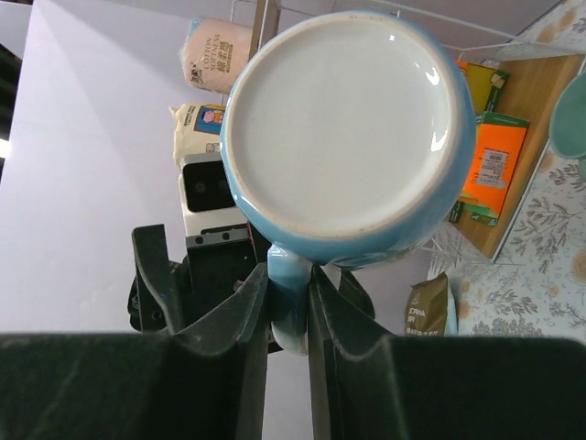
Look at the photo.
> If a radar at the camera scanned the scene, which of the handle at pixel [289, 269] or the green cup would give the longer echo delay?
the green cup
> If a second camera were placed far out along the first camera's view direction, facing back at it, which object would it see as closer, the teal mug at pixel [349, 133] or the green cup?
the green cup
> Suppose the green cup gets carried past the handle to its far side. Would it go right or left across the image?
left
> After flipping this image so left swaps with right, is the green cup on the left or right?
left
